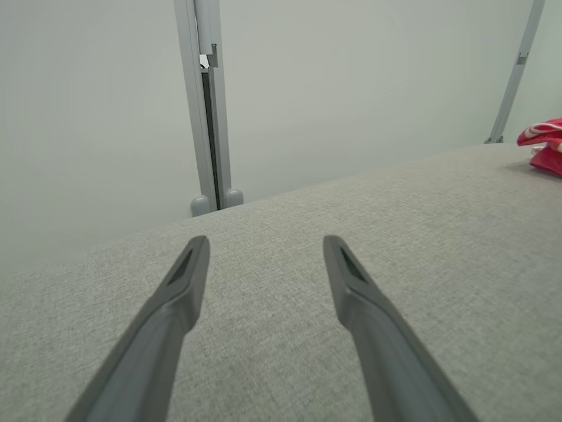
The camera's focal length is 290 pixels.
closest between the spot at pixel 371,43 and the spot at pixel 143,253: The spot at pixel 143,253
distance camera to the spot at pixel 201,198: 23 inches
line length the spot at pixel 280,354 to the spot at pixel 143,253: 5 inches
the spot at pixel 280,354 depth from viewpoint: 5 inches
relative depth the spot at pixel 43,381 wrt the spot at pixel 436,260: -3 inches
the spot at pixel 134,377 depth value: 2 inches
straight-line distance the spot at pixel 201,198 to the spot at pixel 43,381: 19 inches
